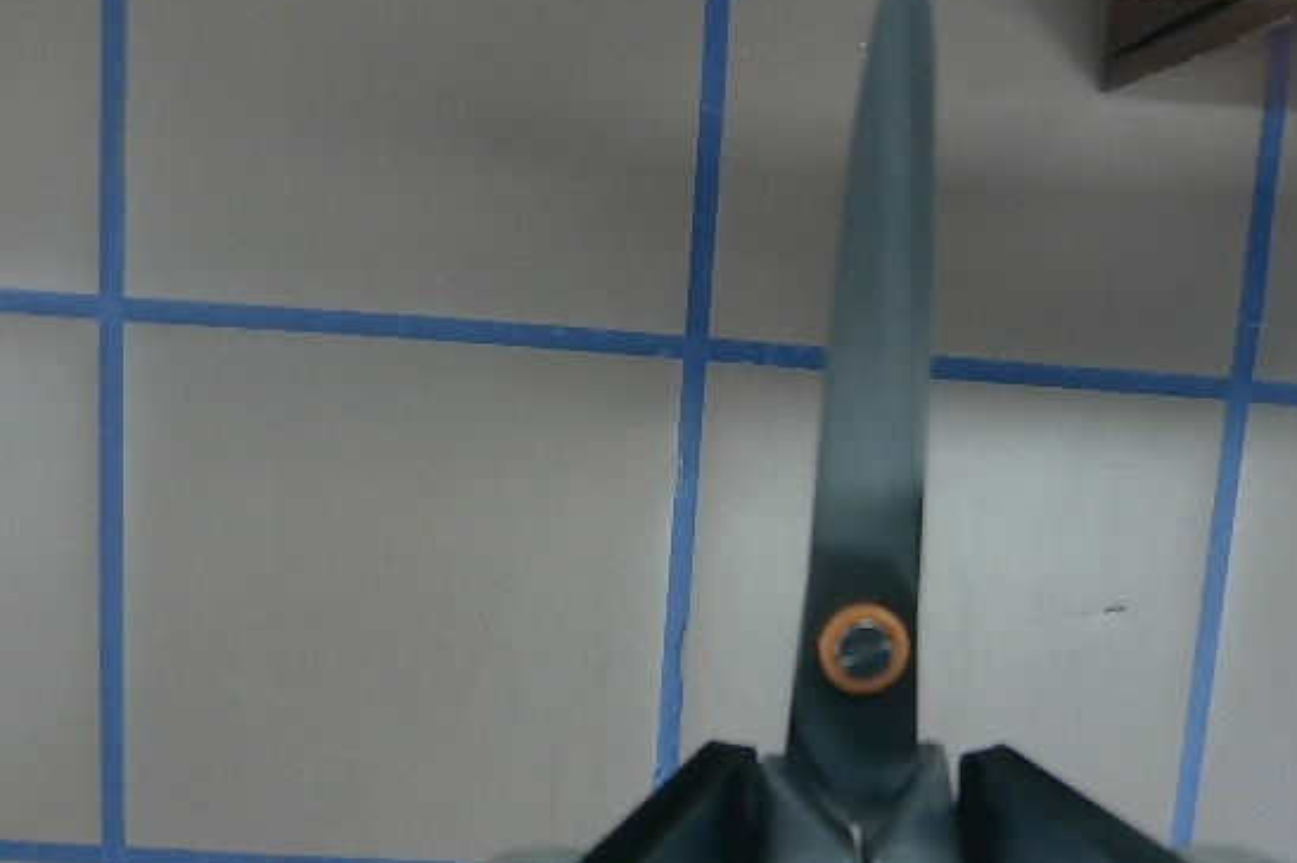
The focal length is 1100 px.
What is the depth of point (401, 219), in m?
0.45
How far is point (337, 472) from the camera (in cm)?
46.4
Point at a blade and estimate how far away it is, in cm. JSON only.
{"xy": [857, 740], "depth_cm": 13.5}
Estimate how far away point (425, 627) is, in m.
0.47
